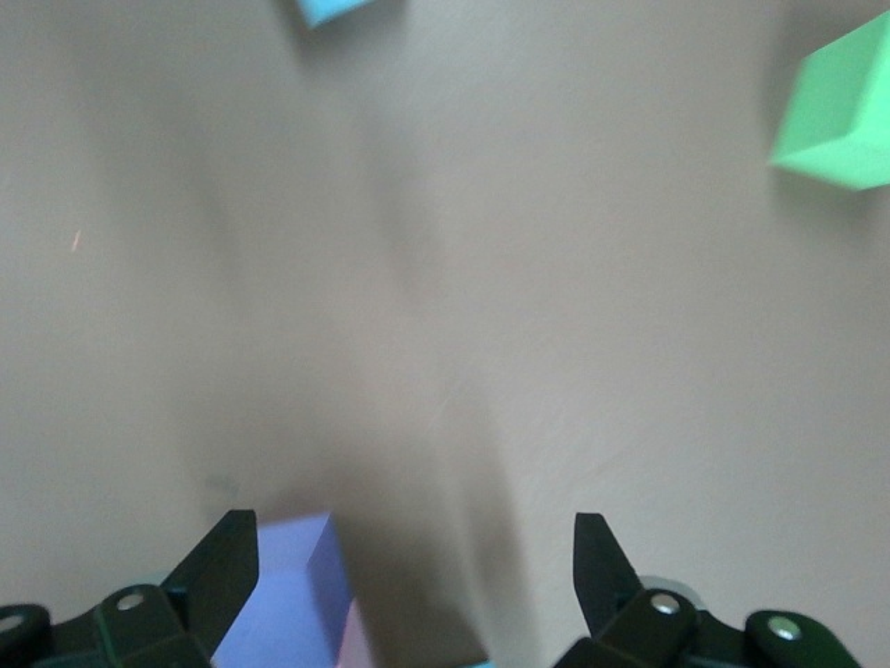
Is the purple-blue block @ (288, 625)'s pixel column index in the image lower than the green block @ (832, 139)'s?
yes

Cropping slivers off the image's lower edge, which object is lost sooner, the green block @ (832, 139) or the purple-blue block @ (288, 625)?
the purple-blue block

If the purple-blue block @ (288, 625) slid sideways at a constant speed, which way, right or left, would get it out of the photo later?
right

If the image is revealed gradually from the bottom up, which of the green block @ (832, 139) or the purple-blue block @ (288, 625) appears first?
the purple-blue block

